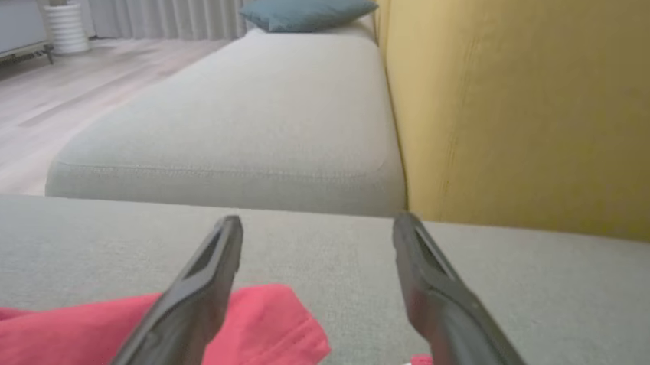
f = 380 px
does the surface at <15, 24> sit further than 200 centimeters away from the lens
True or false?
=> True
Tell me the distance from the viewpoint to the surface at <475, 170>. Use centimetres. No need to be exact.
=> 43
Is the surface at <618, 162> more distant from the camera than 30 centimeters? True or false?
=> True
